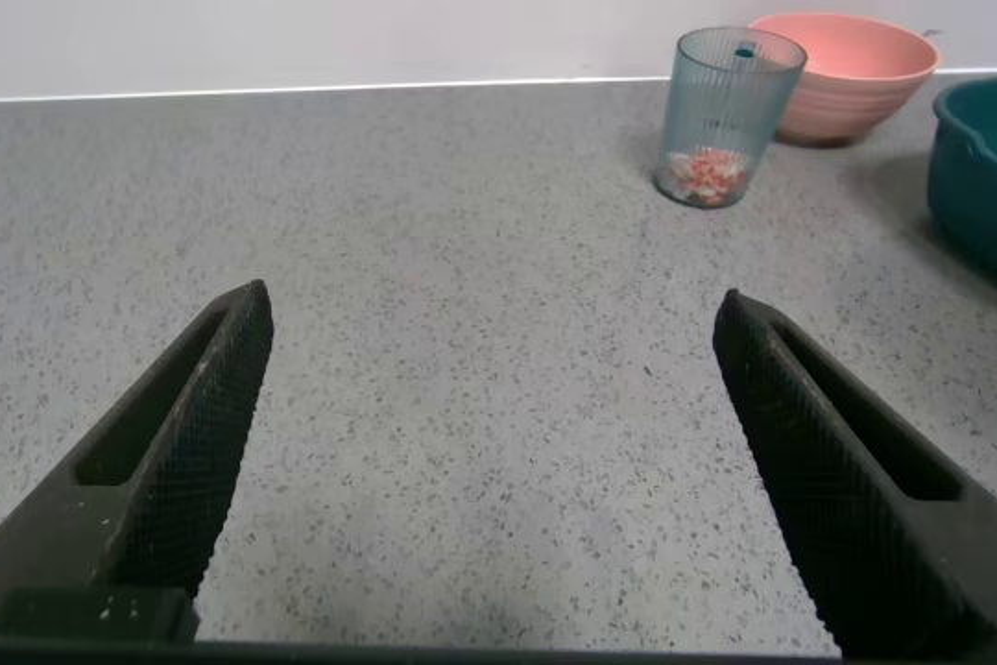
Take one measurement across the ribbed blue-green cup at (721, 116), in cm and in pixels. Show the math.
Actual size ~ 7.3 cm
Opposite edges: (667, 106), (773, 127)
Size in pixels = sqrt((773 - 667)**2 + (127 - 106)**2) = 108 px
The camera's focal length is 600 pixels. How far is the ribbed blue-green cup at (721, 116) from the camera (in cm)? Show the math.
Depth = focal length * actual size / size in pixels = 600 * 7.3 / 108 = 40.6 cm
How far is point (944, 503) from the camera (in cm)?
7.3
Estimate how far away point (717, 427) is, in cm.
31.9
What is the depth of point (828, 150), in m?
0.518
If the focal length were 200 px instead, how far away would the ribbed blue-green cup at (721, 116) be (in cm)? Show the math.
Depth = focal length * actual size / size in pixels = 200 * 7.3 / 108 = 13.5 cm
